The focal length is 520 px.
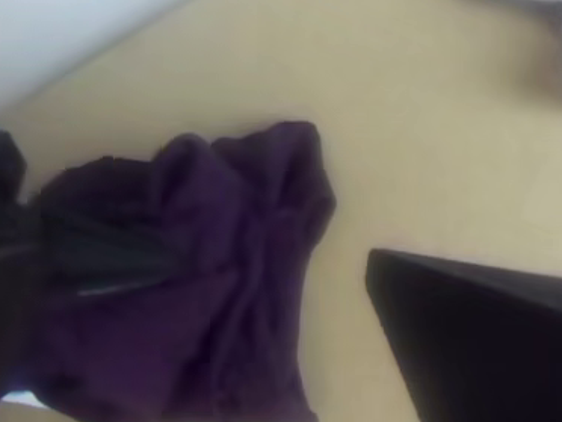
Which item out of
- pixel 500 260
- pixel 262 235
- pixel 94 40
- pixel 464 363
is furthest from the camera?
pixel 94 40

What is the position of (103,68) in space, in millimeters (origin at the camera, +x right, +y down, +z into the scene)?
(-215, -170, 587)

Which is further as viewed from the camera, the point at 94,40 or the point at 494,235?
the point at 94,40

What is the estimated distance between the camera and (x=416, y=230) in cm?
31.5

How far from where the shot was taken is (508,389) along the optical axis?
0.218ft

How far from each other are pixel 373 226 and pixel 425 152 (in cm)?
5.9

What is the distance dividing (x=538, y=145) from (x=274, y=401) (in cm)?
22.1

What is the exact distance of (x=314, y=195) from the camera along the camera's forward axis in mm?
347

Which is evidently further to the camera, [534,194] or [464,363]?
[534,194]

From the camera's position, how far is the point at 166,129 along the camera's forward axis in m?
0.478

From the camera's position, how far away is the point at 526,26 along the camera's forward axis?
1.043ft

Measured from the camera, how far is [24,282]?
94mm

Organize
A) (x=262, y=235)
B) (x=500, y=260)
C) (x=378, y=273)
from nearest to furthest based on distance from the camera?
(x=378, y=273) → (x=500, y=260) → (x=262, y=235)

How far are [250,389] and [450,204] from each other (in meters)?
0.165

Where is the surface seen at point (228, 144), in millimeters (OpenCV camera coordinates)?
(-39, -50, 385)

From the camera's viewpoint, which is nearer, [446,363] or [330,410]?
[446,363]

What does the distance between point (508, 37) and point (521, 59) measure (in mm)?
23

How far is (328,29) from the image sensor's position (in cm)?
41.6

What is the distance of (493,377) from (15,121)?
0.741 metres

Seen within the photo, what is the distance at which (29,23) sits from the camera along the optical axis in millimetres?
678

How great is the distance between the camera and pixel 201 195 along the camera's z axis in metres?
0.335

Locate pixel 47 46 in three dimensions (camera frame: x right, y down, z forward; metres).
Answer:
(-0.363, -0.252, 0.722)

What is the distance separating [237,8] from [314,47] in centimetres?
12.3
